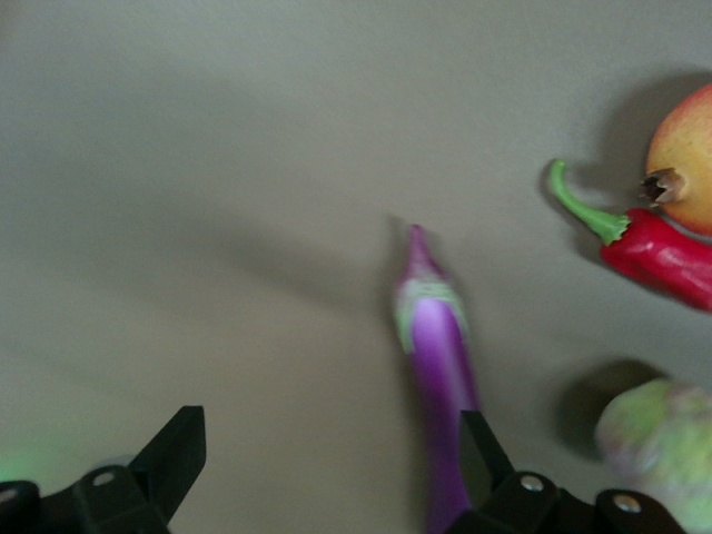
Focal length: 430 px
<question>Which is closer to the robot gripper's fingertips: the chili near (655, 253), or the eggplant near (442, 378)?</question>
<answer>eggplant</answer>
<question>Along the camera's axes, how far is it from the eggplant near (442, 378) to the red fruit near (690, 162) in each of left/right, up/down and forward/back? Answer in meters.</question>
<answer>0.098 to the right, then 0.107 up, then 0.055 back</answer>
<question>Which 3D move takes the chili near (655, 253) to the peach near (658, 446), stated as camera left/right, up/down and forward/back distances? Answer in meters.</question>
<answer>0.003 to the right, then 0.098 down, then 0.003 forward</answer>
